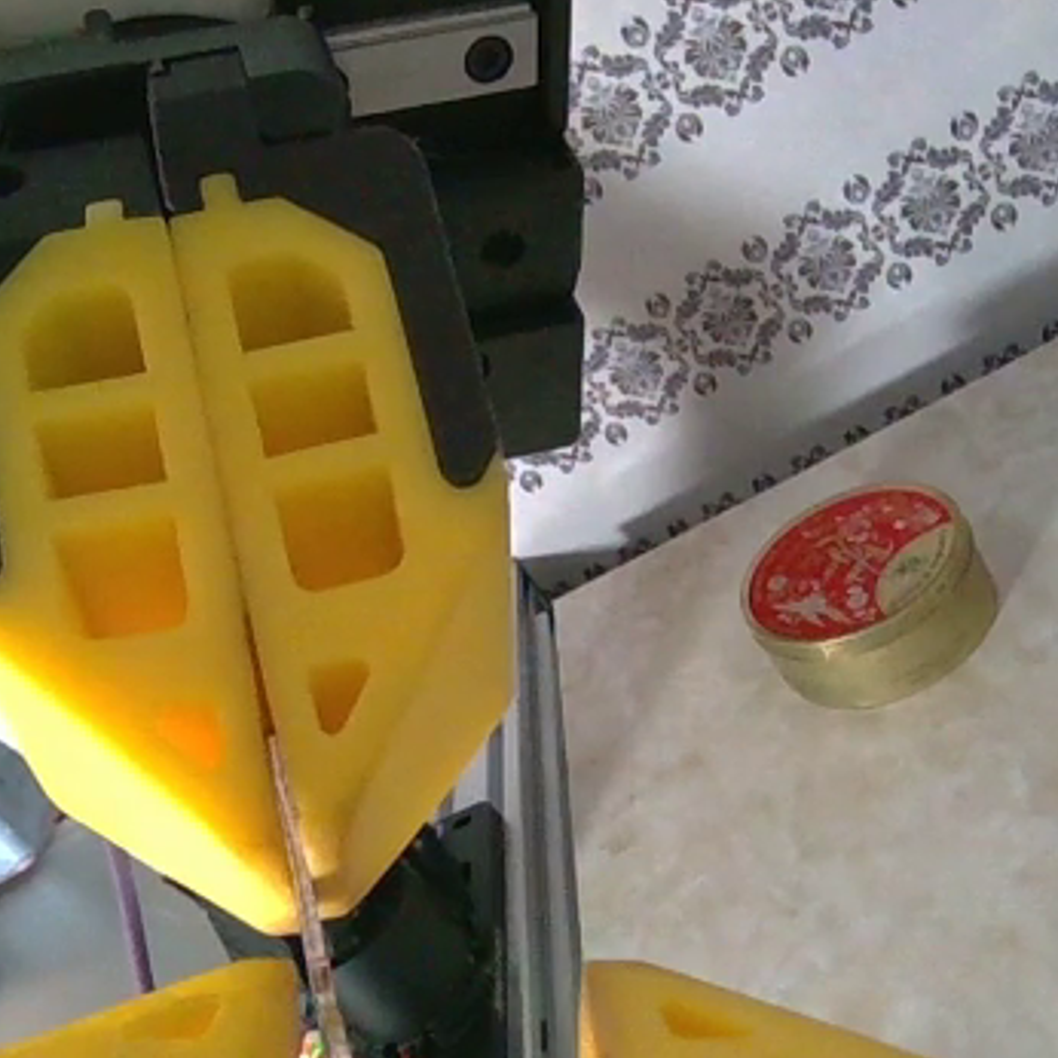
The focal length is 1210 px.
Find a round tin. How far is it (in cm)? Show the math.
Pixel: (873, 597)
Endpoints: (764, 649), (975, 544)
Size in pixels = sqrt((975 - 764)^2 + (649 - 544)^2) = 236 px
Actual size ≈ 9.2 cm
Depth = focal length * actual size / size in pixels = 1210 * 9.2 / 236 = 47.2 cm
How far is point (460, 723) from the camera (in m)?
0.110
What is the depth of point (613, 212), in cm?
65.0
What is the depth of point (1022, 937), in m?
0.380
